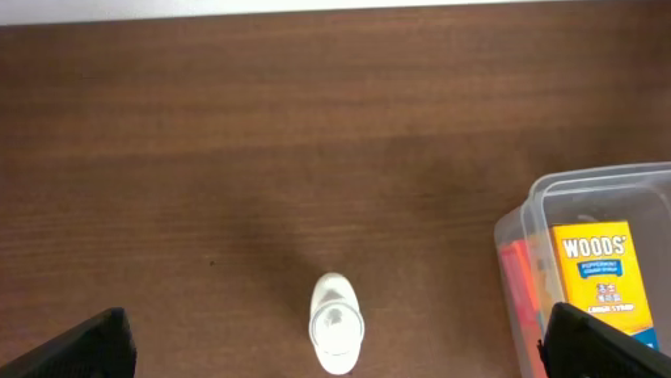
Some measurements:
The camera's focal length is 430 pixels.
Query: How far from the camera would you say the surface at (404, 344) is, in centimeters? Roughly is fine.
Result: Roughly 37 cm.
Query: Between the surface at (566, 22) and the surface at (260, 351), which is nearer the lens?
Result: The surface at (260, 351), it seems.
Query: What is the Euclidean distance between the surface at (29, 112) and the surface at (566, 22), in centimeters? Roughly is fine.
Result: Best guess: 57 cm.
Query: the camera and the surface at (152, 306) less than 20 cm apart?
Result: no
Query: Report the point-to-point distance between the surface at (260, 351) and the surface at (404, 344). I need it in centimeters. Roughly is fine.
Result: Somewhere around 12 cm.
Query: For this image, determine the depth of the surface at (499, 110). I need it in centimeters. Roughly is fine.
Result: Its depth is about 43 cm.
